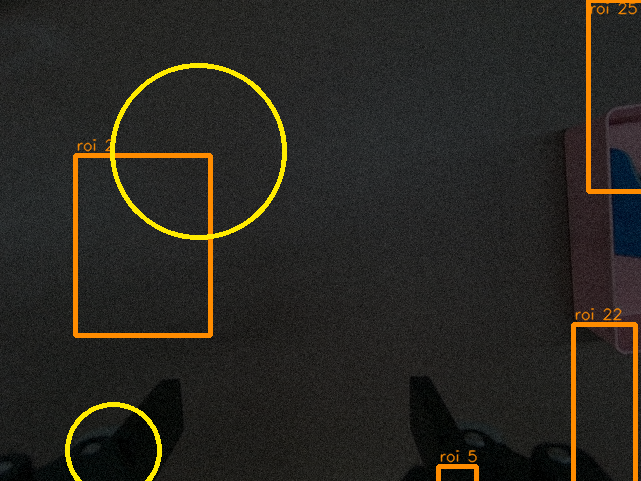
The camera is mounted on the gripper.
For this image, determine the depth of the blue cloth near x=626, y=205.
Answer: The depth is 55.6 centimeters.
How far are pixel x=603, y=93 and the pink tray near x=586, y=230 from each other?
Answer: It's about 20.7 centimeters.
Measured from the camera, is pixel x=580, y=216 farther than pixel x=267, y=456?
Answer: No
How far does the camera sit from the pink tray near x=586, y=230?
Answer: 54.5 centimeters, roughly.
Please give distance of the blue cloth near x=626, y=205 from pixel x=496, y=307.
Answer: Best guess: 23.3 centimeters.
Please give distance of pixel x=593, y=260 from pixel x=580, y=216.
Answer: roughly 6.4 centimeters
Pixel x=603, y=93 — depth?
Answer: 56.4 centimeters, roughly.
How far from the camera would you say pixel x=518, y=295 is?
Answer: Around 60.4 centimeters.
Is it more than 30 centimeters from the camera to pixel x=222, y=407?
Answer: Yes
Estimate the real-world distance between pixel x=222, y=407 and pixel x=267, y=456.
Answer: Estimated: 11.4 centimeters.
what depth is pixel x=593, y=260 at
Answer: I'd estimate 53.7 centimeters.
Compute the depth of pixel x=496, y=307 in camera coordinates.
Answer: 60.7 centimeters or so.
